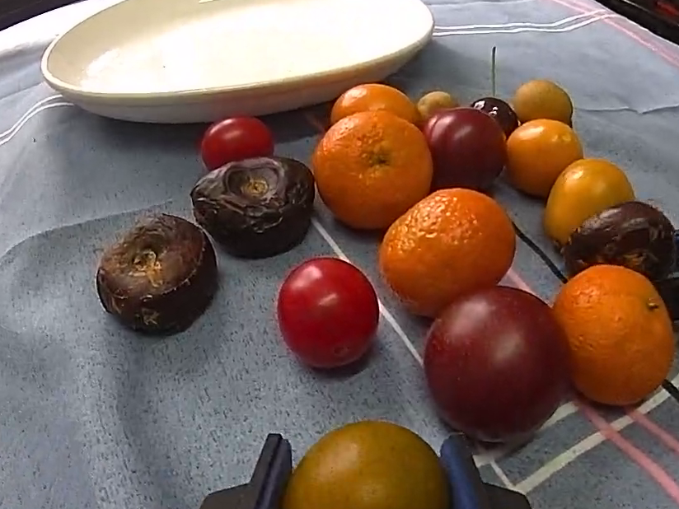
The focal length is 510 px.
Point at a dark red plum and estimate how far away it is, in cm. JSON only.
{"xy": [493, 361], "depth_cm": 12.0}
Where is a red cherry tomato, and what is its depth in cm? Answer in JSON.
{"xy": [328, 313], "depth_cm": 13.8}
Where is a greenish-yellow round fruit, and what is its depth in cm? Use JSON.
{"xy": [365, 506], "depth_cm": 9.4}
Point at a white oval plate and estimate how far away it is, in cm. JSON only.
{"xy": [124, 64], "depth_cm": 28.3}
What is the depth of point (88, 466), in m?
0.124
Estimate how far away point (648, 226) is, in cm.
14.9
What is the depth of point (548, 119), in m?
0.208
